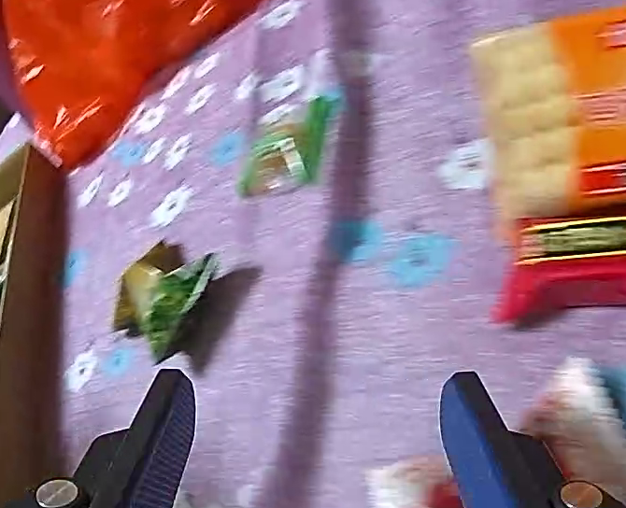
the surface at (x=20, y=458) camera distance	25.1 cm
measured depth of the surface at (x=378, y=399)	17.9 cm
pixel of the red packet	(x=614, y=261)
